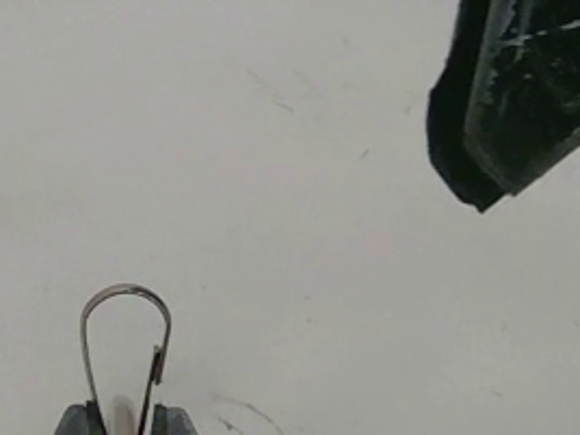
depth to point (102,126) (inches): 24.0
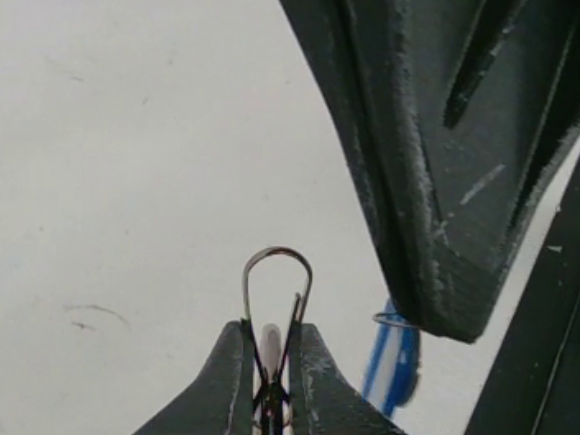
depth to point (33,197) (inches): 20.7
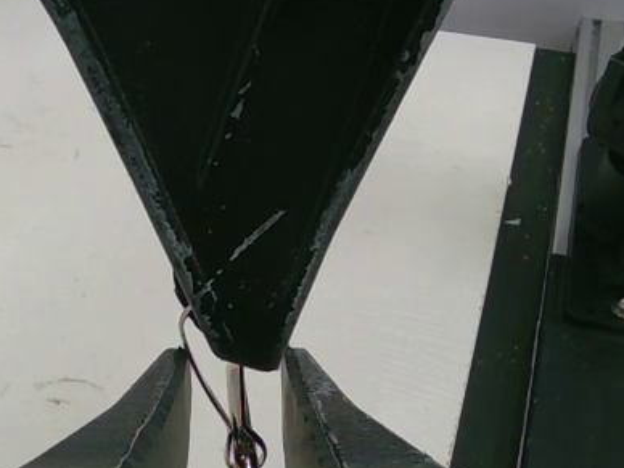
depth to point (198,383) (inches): 16.7
